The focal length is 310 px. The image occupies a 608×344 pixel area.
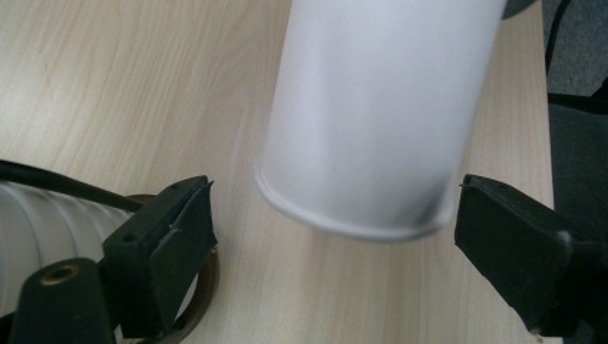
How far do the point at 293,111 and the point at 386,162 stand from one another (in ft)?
0.110

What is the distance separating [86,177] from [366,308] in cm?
22.8

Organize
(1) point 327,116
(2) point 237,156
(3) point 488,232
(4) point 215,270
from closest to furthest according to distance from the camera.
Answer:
(3) point 488,232 → (1) point 327,116 → (4) point 215,270 → (2) point 237,156

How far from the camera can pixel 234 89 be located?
0.838 ft

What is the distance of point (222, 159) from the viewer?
238 millimetres

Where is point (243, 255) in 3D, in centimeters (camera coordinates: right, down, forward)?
(-4.3, 5.8, 21.7)

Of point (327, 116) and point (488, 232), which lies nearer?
point (488, 232)

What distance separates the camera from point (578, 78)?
1102 millimetres

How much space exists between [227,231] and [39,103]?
198mm

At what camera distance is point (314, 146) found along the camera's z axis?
0.320ft

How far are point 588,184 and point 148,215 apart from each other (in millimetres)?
406

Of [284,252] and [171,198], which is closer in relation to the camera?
[171,198]

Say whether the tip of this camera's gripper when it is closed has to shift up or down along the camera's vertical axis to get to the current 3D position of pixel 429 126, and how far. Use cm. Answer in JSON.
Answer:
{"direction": "up", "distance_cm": 2.1}

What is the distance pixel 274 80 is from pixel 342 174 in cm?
18.1

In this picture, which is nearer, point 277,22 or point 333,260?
point 333,260

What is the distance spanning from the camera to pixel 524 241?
0.060 meters

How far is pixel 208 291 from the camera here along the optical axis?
20.1 centimetres

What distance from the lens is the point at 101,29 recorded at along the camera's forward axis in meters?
0.278

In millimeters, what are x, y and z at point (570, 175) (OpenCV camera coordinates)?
(274, 3, 318)

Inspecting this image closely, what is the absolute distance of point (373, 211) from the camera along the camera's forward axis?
0.321ft

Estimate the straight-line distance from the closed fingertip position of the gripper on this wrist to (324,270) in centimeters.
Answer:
11.5

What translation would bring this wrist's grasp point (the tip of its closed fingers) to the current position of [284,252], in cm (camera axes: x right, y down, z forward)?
(-2.3, 4.9, 10.3)

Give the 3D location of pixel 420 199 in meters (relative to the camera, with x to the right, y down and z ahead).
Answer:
(0.037, 0.009, 0.099)

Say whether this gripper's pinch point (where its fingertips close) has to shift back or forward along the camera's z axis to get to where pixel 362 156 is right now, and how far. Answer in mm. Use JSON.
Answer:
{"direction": "back", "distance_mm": 19}

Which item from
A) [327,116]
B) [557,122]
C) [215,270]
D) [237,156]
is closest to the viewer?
[327,116]

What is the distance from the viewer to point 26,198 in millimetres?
105
